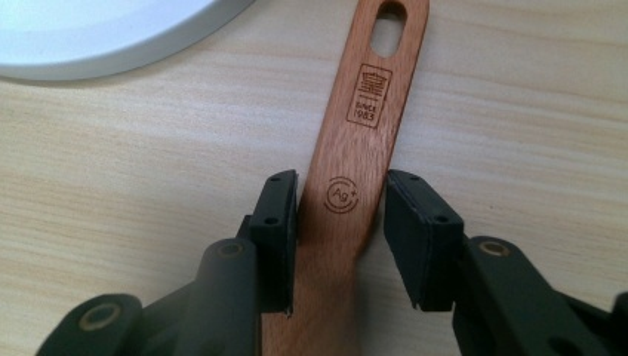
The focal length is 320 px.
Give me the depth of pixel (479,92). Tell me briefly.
The image puts pixel (479,92) at a depth of 0.113 meters.
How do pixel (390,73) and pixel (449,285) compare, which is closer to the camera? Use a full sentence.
Of the two, pixel (390,73) and pixel (449,285), the one nearest the camera is pixel (449,285).
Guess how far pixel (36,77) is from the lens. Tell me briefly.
Pixel (36,77) has a depth from the camera of 0.114 meters.
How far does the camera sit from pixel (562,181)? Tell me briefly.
Pixel (562,181) sits 0.111 meters from the camera.
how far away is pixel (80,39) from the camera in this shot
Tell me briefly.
Pixel (80,39) sits 0.105 meters from the camera.
